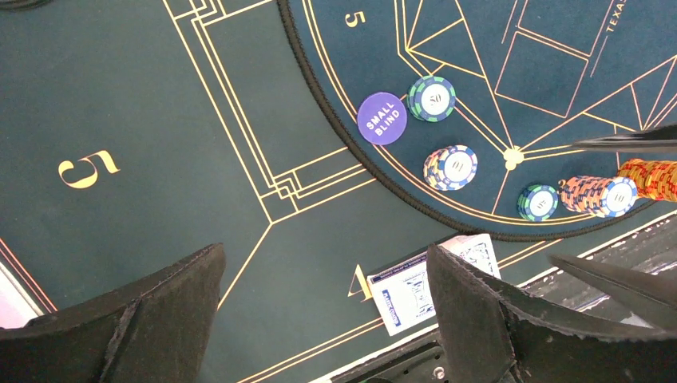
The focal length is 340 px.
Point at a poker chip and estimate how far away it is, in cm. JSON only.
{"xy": [431, 96], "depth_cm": 31.1}
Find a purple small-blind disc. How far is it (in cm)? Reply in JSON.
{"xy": [382, 113], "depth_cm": 31.3}
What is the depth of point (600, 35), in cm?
33.7
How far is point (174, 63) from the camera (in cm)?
28.0
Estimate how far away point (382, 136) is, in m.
0.319
